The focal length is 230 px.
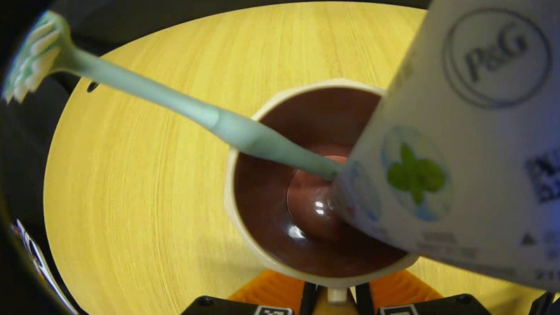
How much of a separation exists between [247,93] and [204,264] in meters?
0.319

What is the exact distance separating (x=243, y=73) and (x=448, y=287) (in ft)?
1.774

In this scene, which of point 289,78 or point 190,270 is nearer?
point 190,270

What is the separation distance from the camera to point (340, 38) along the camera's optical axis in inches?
14.01

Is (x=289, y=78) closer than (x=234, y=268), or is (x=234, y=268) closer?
(x=234, y=268)

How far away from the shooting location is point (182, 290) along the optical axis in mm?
277

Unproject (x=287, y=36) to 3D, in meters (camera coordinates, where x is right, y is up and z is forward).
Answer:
(-0.001, 0.261, 0.375)

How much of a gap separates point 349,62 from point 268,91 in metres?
0.158

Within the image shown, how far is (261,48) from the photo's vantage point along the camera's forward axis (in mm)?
392

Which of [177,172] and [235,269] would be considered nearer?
[235,269]

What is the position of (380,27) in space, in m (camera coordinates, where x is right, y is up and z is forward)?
(0.166, 0.279, 0.322)

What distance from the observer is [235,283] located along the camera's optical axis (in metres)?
0.269

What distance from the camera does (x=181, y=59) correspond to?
0.429 m

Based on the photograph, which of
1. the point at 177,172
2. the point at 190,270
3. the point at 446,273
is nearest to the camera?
the point at 446,273

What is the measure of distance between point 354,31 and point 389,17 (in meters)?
0.077

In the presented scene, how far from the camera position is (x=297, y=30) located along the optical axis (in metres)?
0.363

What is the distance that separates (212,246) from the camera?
0.964 feet

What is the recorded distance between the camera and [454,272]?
211 mm

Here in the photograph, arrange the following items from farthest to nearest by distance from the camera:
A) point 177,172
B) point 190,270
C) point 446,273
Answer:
point 177,172, point 190,270, point 446,273

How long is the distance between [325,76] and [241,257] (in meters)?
0.355

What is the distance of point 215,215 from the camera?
309 mm

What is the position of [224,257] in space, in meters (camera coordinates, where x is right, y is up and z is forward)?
(-0.087, -0.158, 0.286)

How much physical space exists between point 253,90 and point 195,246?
300mm
